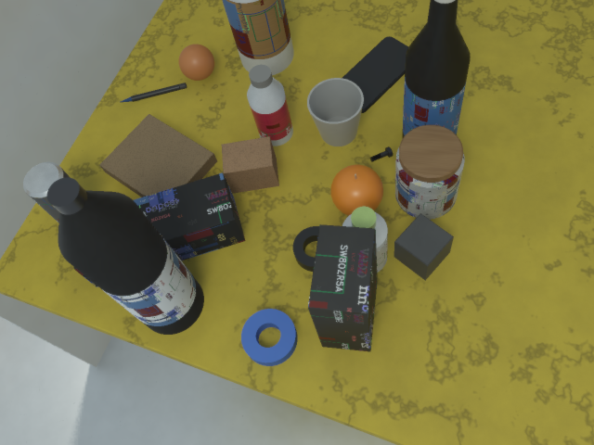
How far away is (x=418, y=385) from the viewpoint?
73.3cm

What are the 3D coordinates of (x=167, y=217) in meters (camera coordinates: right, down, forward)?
(-0.171, -0.007, 0.804)

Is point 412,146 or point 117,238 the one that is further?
point 412,146

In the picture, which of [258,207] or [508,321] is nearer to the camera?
[508,321]

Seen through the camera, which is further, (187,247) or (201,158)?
(201,158)

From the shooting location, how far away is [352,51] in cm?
97.8

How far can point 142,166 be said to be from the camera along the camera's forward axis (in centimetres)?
90.2

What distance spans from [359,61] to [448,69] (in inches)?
11.30

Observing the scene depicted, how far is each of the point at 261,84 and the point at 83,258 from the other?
1.131ft

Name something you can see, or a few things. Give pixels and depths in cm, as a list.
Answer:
- bottle (125, 256): 60.1 cm
- cup (336, 108): 90.7 cm
- box (250, 165): 83.7 cm

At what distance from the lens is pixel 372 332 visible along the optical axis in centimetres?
77.0

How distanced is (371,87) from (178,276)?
1.409ft

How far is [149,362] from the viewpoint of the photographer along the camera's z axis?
157.9cm

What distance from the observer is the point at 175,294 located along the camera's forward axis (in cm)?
72.5

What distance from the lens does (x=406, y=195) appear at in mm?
790

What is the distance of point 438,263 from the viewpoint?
788 mm

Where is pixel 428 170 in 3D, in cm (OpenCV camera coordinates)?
(16.0, -6.4, 73.4)

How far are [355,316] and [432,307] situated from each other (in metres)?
0.18
